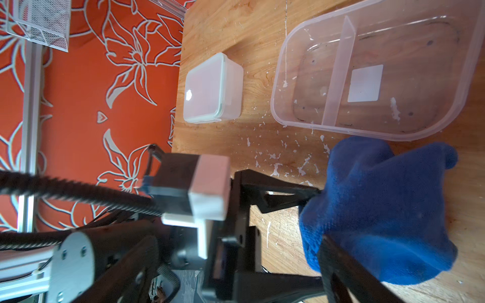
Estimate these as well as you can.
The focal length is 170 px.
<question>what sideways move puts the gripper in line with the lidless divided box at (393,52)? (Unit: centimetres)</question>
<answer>19.5 centimetres right</answer>
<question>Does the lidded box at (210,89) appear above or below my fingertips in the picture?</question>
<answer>above</answer>
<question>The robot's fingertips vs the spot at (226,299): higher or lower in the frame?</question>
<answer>higher</answer>
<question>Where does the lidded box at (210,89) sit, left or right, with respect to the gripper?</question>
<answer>left</answer>
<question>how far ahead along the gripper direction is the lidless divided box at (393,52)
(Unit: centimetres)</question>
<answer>approx. 18.1 centimetres</answer>
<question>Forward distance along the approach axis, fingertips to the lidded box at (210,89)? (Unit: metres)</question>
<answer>approx. 0.352 metres</answer>
